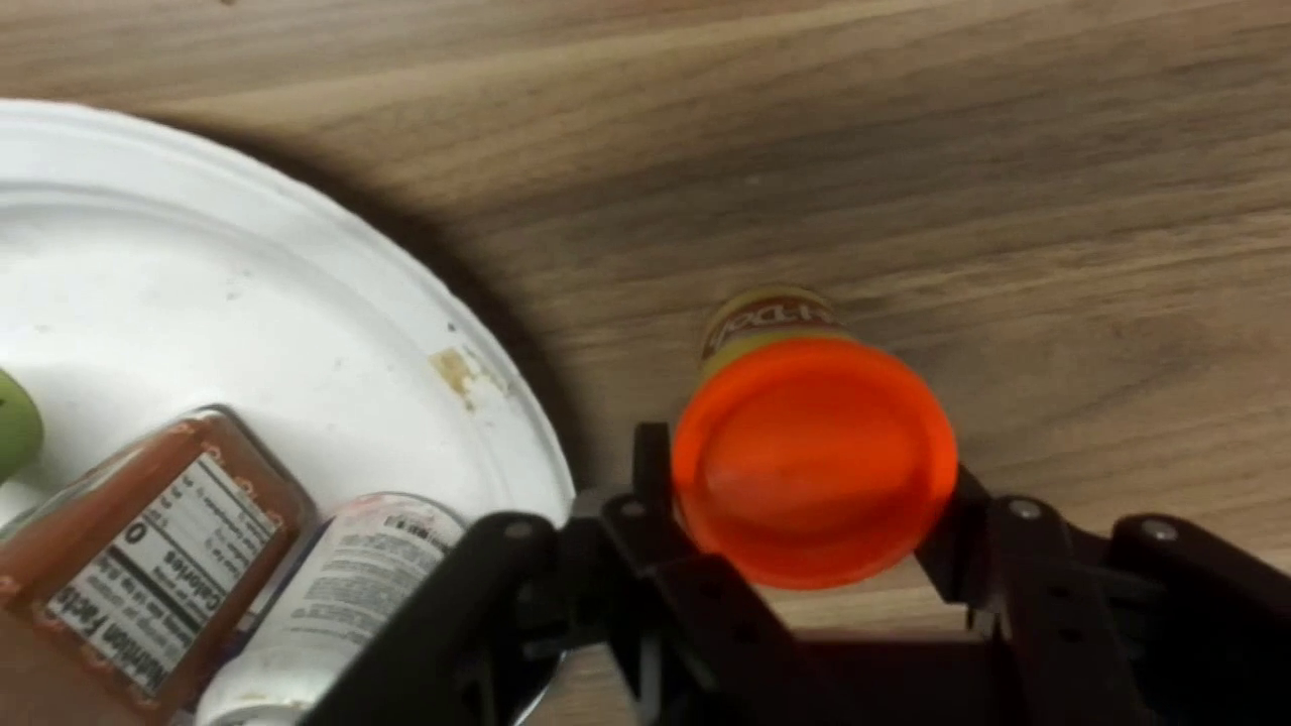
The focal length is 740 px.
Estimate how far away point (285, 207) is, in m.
0.149
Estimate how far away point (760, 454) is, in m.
0.135
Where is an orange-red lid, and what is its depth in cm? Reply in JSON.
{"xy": [813, 447], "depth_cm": 13.4}
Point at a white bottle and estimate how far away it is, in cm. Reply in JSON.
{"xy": [383, 542], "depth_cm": 18.4}
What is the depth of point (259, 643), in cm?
15.4
